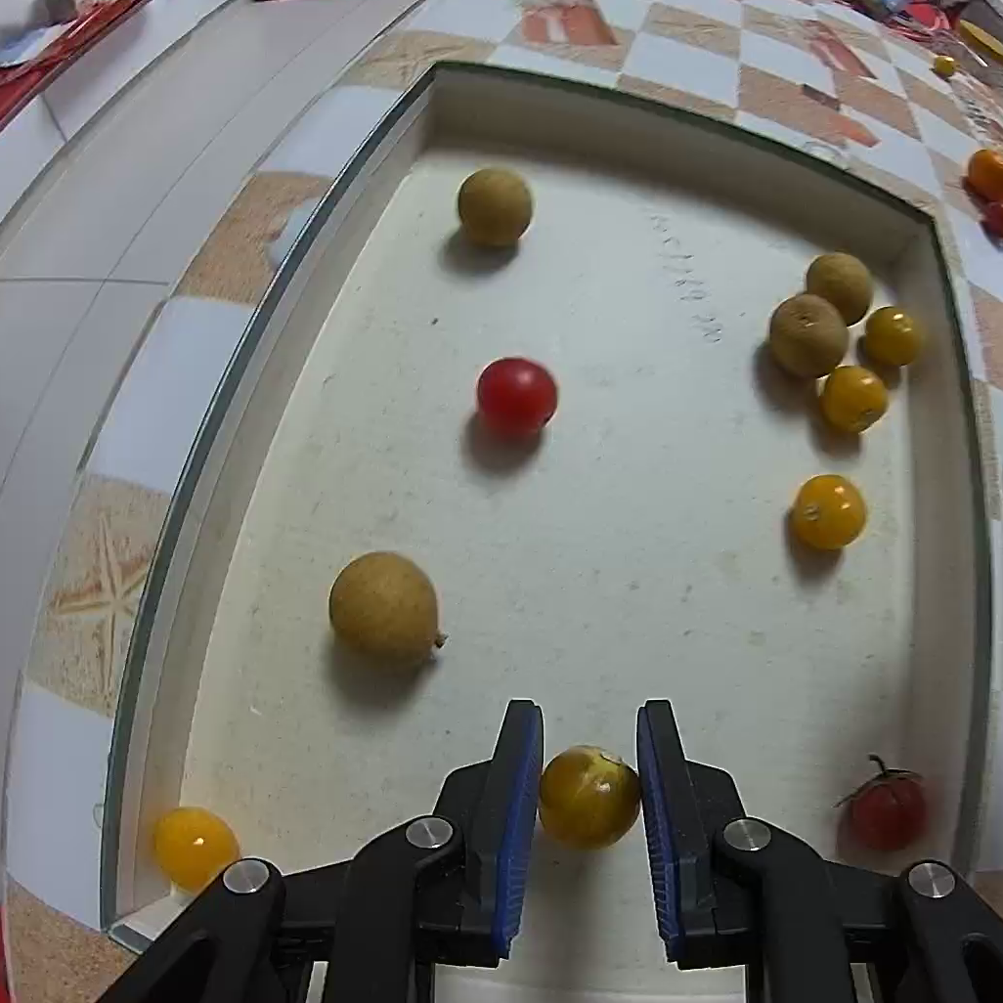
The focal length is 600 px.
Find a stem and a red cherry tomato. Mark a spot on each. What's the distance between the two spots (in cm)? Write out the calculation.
Stem: at (877, 765), depth ≈ 16.0 cm
Red cherry tomato: at (516, 395), depth ≈ 14.6 cm
Offset in the image plane ≈ 14.7 cm
Depth offset = 16.0 − 14.6 = 1.4 cm
Total distance = √(offset in the image plane² + depth offset²) = √(14.7² + 1.4²) = 14.8 cm
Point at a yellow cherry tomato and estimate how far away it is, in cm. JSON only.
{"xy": [588, 796], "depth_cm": 11.2}
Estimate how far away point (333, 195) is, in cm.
14.1
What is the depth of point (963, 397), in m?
0.167
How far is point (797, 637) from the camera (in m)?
0.164
